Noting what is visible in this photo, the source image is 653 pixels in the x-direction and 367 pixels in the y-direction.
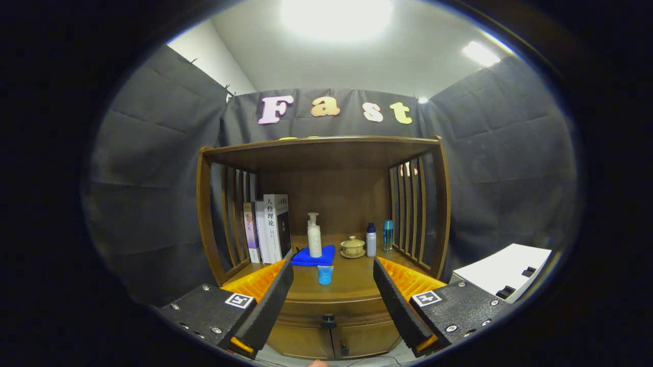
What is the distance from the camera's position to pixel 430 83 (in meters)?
1.768

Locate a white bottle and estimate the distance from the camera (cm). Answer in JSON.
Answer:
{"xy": [370, 240], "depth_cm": 51.8}

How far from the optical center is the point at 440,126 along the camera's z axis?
3.787 ft

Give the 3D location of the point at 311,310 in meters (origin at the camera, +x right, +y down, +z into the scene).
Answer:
(-0.042, 0.303, 0.272)

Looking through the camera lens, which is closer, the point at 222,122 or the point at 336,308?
the point at 336,308

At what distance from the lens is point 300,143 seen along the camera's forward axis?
0.311 m

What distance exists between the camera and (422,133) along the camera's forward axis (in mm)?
1370

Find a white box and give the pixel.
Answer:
[505,272]

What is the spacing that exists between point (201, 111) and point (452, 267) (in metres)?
2.241

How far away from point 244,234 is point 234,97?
151.4 centimetres

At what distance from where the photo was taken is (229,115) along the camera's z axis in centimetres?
105.1

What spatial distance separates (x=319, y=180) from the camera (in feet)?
2.128

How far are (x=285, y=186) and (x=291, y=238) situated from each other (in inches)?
9.29

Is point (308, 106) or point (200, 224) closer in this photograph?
point (200, 224)

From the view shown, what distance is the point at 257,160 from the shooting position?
0.419m

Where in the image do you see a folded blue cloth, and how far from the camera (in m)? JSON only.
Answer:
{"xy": [327, 256], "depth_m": 0.512}

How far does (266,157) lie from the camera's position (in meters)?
0.390

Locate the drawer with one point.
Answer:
(306,316)

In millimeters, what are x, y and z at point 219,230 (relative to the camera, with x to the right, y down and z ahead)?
(-679, 278, 826)

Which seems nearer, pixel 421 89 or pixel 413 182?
pixel 413 182

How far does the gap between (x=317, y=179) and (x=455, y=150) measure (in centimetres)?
109.2
